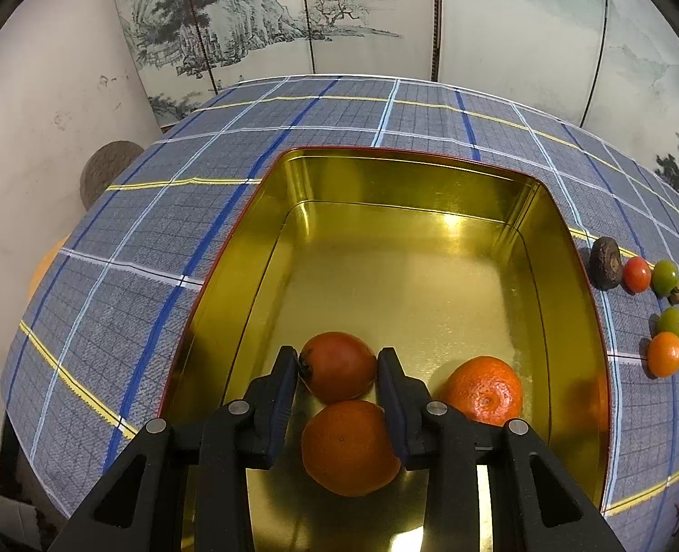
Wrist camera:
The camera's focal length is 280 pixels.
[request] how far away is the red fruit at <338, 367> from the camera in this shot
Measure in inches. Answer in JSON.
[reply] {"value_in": 4.2}
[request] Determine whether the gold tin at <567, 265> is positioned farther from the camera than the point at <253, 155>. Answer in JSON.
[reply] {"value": false}
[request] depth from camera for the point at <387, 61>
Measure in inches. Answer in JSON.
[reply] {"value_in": 26.4}
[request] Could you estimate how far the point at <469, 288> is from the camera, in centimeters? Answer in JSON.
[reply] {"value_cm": 15.6}
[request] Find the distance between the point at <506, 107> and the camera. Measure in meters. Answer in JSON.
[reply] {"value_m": 0.338}
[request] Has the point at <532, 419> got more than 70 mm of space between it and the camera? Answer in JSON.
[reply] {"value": true}
